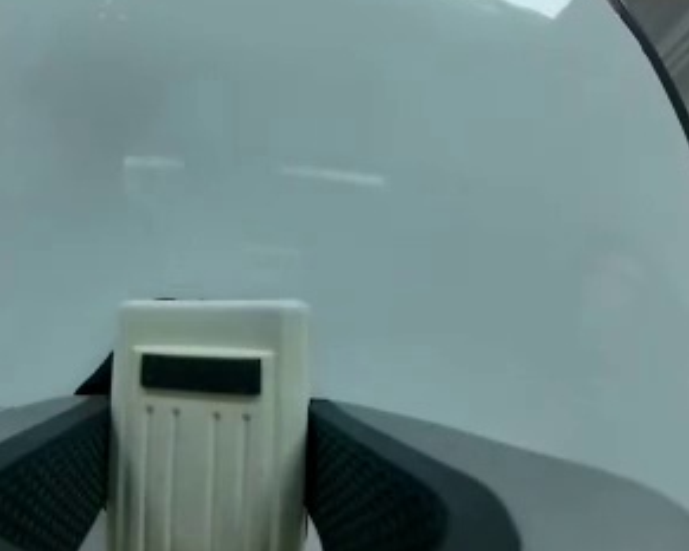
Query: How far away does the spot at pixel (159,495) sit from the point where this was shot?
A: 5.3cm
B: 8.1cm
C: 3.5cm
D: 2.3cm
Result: B
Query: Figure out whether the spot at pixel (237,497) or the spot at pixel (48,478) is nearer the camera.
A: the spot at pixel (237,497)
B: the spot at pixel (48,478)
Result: B
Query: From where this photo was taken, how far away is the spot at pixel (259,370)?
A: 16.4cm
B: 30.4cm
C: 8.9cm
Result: C
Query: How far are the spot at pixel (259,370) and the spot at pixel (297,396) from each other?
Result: 1.2cm.
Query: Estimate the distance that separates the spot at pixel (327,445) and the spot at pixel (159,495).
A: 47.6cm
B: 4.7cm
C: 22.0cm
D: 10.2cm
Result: B
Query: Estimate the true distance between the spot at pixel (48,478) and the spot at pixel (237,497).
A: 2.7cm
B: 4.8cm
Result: B
